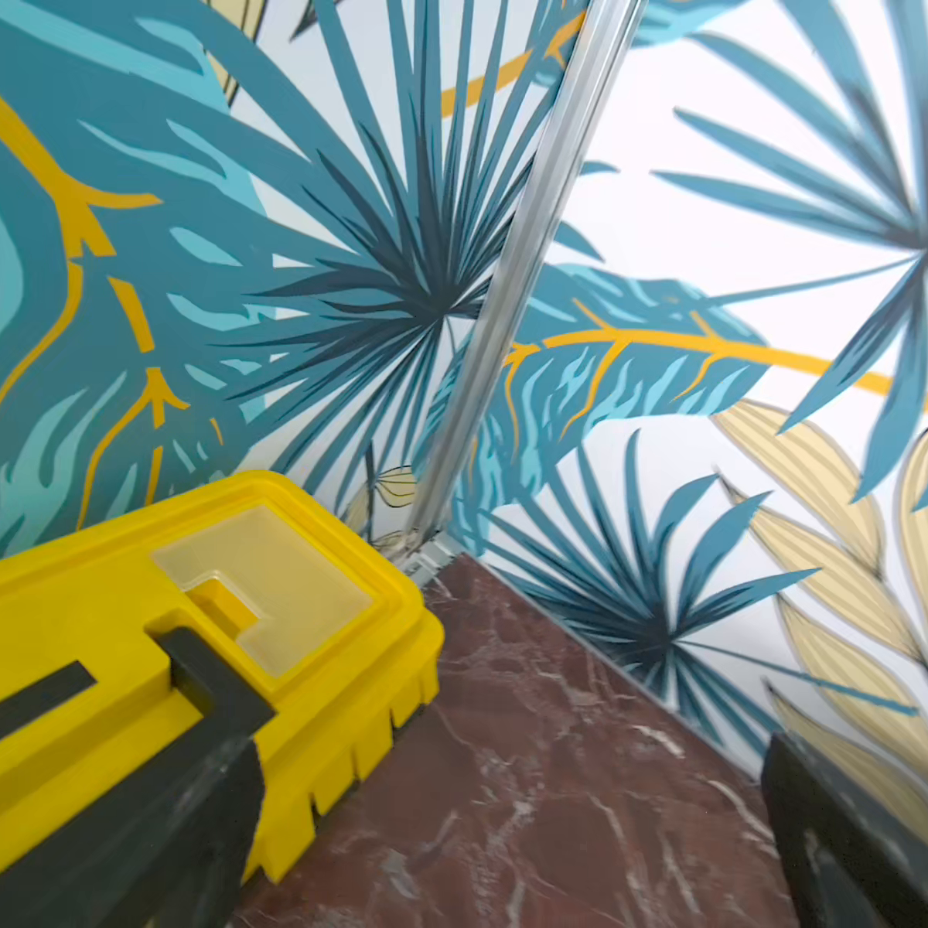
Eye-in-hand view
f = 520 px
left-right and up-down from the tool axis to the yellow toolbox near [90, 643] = left by 0.17 m, down by 0.07 m
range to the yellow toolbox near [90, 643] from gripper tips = 0.21 m
